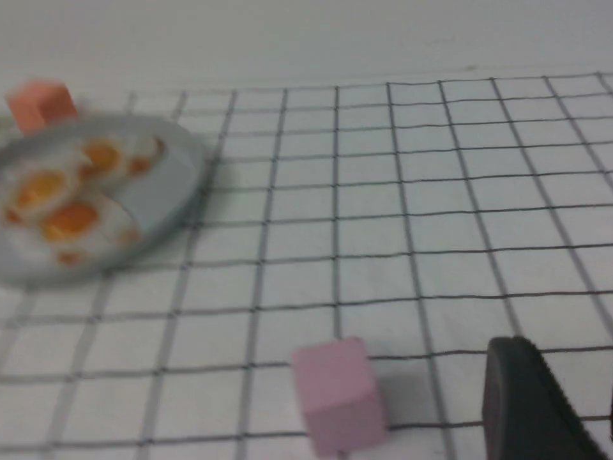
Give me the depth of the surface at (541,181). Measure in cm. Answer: 40.4 cm.
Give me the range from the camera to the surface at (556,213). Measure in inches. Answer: 14.7 in.
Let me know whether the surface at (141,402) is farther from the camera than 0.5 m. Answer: No.
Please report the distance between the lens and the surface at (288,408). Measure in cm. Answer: 28.6 cm.
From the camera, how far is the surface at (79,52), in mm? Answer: 570 mm.
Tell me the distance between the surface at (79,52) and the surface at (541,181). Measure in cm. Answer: 43.7 cm.
